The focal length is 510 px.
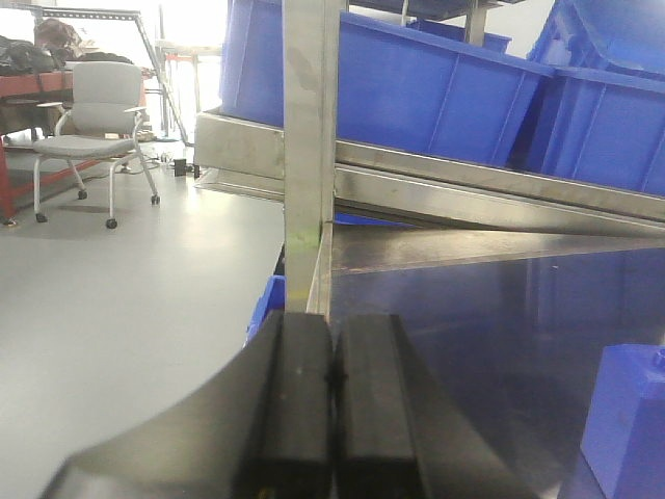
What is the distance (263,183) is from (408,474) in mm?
637

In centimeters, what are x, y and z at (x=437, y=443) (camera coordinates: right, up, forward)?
(1.7, -3.1, 7.3)

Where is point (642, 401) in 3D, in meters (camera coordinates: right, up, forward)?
(0.150, -0.081, 0.239)

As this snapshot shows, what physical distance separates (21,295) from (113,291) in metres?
0.36

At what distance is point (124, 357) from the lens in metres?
1.71

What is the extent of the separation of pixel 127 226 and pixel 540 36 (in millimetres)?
2487

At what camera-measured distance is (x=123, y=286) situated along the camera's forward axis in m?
2.18

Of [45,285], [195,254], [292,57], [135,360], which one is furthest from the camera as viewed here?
[195,254]

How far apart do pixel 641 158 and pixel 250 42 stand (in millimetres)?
551

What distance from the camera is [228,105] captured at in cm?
70.1

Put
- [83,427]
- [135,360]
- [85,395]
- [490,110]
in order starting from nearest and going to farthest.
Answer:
[490,110] < [83,427] < [85,395] < [135,360]

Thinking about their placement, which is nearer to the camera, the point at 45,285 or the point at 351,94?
the point at 351,94

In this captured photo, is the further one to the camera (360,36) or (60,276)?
(60,276)

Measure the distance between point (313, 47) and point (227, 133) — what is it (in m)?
0.17

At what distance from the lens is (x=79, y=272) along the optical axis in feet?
7.55

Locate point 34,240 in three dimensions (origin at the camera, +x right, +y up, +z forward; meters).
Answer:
(-1.462, -0.075, 2.655)

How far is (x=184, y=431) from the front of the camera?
7.0 centimetres

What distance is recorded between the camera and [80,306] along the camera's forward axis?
202.2cm

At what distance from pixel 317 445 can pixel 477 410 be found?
0.28 meters

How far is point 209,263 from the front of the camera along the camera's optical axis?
7.917 ft

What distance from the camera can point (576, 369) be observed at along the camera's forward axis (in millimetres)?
379

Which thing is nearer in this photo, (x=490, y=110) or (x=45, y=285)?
(x=490, y=110)

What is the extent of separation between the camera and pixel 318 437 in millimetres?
78
